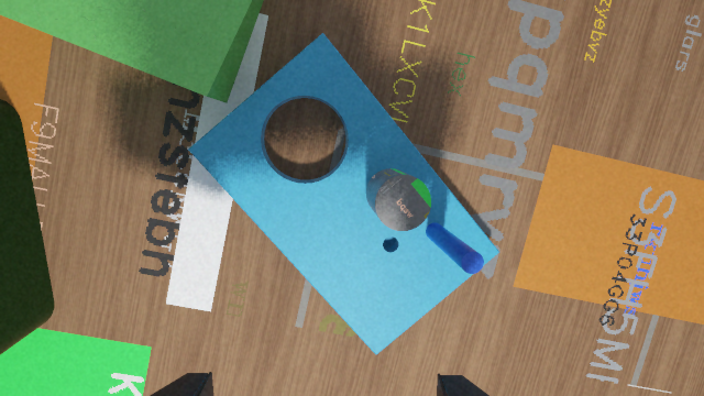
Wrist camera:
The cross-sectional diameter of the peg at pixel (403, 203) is 2.3 cm.
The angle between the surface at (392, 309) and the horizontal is 0°.
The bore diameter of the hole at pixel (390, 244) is 0.8 cm.
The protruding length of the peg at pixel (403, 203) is 3.1 cm.
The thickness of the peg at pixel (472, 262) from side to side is 0.8 cm.
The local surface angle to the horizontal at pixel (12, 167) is 90°.
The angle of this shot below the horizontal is 80°.
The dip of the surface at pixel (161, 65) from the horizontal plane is 23°.
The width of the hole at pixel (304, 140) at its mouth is 3.9 cm.
